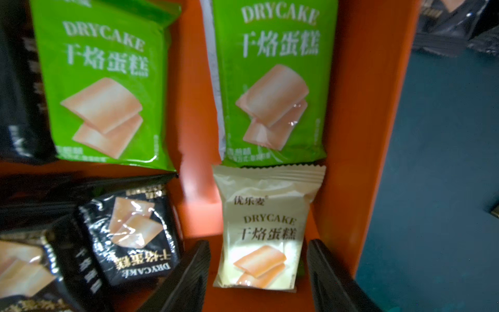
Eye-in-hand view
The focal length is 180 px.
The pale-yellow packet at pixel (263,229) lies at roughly nine centimetres from the camera.
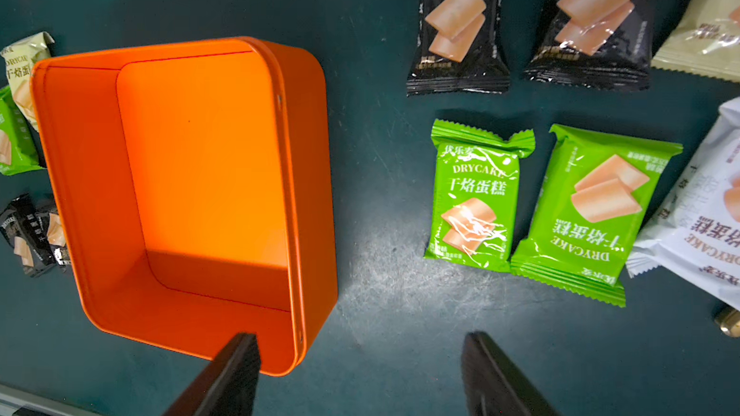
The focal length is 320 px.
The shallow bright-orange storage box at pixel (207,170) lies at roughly twenty-five centimetres from the camera.
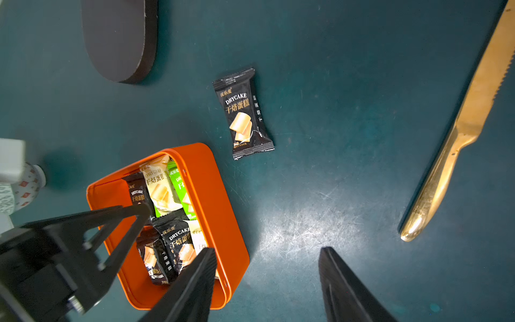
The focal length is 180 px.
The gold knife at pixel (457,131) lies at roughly fifteen centimetres from the camera.
